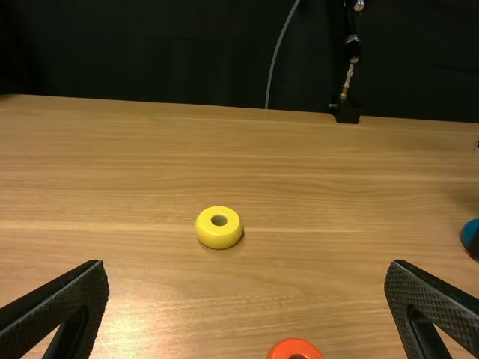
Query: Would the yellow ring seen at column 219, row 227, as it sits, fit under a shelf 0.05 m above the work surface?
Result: Yes.
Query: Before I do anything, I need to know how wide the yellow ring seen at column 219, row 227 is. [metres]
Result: 0.047 m.
